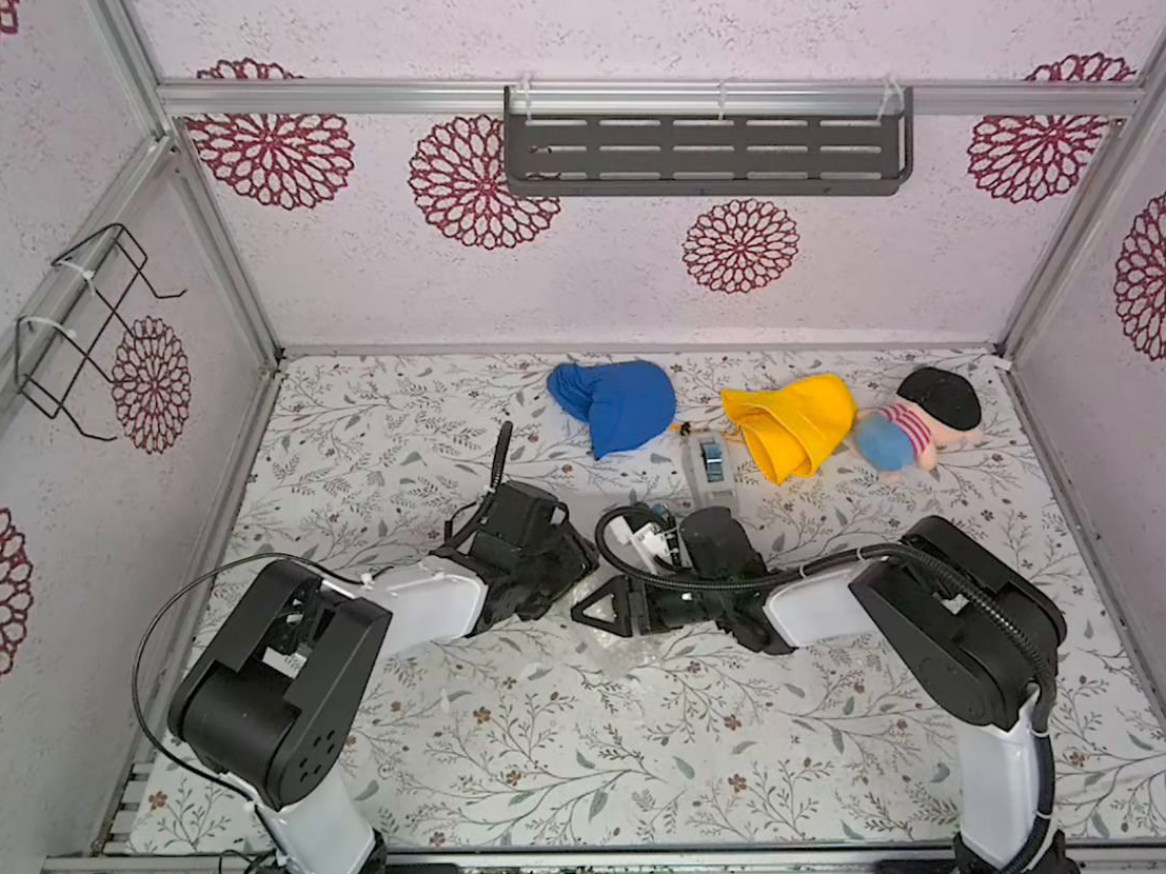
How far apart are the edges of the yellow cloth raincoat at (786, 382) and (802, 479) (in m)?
0.151
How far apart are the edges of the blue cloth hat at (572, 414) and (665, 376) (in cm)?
15.5
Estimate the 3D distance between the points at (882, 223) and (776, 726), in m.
0.700
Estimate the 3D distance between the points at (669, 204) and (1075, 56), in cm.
51.6
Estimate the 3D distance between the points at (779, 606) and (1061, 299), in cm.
76.6
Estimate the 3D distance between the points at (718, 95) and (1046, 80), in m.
0.401
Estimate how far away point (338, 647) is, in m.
0.488
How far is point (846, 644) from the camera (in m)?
0.931
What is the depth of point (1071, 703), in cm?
88.6
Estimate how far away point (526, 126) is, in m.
0.953
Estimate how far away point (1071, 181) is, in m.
1.064
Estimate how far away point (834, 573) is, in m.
0.664
